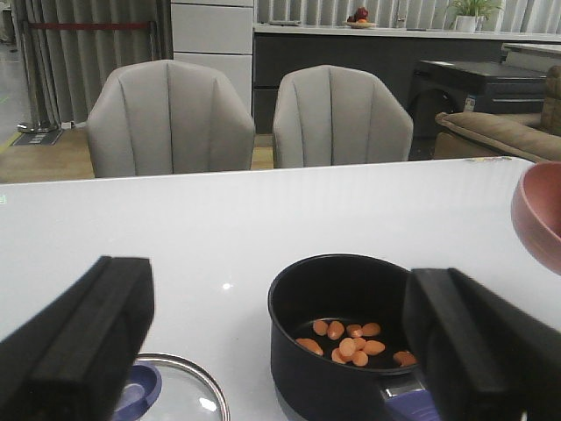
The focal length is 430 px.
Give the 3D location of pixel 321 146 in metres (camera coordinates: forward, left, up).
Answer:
(1.388, -0.129, 0.142)

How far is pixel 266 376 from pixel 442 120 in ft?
5.19

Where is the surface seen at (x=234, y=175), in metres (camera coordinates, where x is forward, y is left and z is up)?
(0.918, 0.100, 0.032)

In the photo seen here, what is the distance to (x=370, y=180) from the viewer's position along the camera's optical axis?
36.48 inches

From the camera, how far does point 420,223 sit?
0.75 meters

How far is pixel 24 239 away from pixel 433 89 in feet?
6.17

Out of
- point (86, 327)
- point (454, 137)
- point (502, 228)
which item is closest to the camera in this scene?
point (86, 327)

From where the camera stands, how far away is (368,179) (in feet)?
3.06

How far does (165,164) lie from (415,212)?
788mm

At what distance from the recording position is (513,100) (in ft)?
6.01

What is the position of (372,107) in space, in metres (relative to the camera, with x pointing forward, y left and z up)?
(1.370, -0.292, 0.266)

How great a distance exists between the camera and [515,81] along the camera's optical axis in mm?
1803

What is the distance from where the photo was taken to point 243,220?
73.1 cm

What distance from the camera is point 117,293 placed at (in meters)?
0.09

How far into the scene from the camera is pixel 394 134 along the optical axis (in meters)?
1.35

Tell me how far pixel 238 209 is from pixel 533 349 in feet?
2.32

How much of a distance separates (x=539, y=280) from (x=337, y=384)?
0.41m

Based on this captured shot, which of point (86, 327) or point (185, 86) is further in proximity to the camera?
point (185, 86)

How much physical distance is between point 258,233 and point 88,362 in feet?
2.03

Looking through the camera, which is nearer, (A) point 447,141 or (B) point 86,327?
(B) point 86,327

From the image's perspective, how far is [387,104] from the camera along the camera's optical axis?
1.35 m

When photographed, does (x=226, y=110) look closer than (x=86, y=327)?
No

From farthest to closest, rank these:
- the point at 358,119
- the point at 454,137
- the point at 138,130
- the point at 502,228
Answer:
the point at 454,137
the point at 358,119
the point at 138,130
the point at 502,228
